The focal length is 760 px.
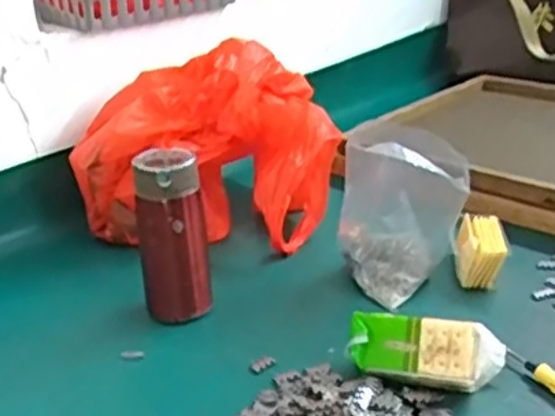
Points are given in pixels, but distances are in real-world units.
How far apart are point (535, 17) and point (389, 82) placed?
10.08 inches

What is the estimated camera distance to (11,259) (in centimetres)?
85.8

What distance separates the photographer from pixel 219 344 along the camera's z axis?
0.70 meters

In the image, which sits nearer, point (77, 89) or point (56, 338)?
point (56, 338)

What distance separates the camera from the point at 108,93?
3.040ft

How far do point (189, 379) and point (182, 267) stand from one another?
110 mm

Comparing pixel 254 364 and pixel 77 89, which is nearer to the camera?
pixel 254 364

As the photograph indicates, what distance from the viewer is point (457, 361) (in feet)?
1.96

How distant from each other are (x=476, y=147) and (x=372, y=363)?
798 millimetres

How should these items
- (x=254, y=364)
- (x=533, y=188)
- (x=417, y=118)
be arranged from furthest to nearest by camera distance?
(x=417, y=118) → (x=533, y=188) → (x=254, y=364)

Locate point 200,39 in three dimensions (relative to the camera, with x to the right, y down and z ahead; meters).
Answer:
(-0.103, -0.226, 1.017)

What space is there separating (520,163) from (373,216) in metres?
0.62

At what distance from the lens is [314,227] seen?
0.87 meters

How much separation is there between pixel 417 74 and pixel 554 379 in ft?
2.60

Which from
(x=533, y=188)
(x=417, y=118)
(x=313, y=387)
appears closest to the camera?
(x=313, y=387)

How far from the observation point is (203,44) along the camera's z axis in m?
1.02

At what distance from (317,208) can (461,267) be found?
18.9 centimetres

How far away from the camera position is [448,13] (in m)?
1.45

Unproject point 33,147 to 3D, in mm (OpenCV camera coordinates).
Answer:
(-283, -71, 884)

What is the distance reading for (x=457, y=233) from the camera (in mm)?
794

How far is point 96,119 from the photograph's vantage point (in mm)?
896

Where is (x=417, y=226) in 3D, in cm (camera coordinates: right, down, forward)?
(13.9, 1.8, 75.8)

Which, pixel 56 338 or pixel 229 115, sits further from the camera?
pixel 229 115
